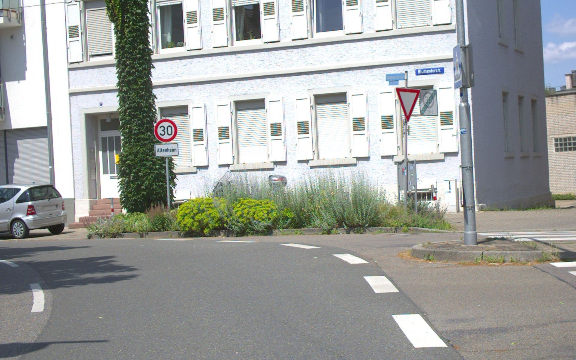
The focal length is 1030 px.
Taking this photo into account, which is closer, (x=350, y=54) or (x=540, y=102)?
(x=350, y=54)

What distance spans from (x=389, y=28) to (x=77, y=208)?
11673 millimetres

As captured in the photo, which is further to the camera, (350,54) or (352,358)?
(350,54)

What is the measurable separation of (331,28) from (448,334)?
74.8 feet

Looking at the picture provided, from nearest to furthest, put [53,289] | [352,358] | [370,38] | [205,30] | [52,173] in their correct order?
[352,358] < [53,289] < [370,38] < [205,30] < [52,173]

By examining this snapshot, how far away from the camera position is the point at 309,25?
3003 cm

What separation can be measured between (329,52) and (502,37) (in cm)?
539

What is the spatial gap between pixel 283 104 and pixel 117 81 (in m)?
5.78

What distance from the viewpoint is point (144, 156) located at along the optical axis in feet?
86.1

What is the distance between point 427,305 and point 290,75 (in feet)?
68.6

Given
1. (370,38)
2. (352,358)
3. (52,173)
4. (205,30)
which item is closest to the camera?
(352,358)

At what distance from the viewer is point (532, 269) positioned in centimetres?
1253

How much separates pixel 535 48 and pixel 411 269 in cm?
2390

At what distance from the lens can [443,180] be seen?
28606mm

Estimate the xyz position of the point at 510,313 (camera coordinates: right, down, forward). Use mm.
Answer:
(2020, 1224, 9237)

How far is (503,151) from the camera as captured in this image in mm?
30406

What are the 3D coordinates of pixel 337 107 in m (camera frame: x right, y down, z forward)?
(1.48, -1.99, 29.93)

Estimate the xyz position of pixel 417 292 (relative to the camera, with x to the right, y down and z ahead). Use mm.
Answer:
(1379, 1203, 10777)

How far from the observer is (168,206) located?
26.5 metres

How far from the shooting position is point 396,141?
29080mm

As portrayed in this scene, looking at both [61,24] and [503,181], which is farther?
[61,24]

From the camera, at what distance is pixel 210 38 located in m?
31.3

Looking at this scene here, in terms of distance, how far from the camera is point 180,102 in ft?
104
